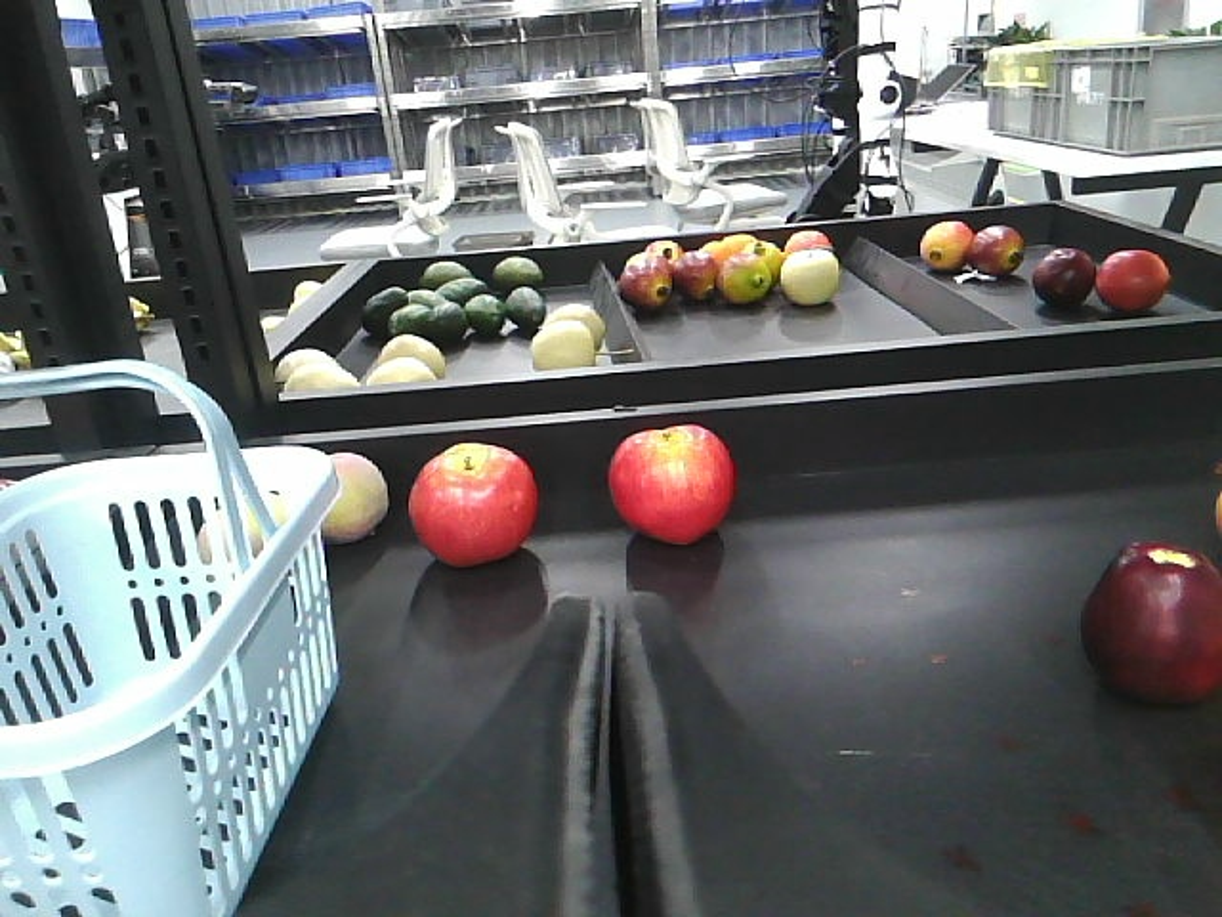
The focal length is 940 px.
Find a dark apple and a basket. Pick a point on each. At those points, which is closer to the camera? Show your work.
Dark apple: pixel (1152, 612), depth ≈ 49.3 cm
Basket: pixel (167, 677), depth ≈ 35.2 cm
Comparison: 35.2 < 49.3
Closer: basket
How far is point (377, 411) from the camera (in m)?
0.925
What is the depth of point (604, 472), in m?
0.833
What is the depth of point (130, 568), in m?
0.599
